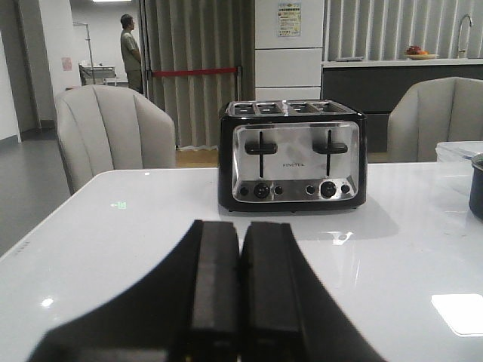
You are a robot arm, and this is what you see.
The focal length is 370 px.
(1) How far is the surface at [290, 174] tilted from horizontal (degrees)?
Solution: 88°.
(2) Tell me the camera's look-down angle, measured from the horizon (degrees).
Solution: 19°.
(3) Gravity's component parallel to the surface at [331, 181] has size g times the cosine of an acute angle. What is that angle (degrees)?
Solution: 21°.
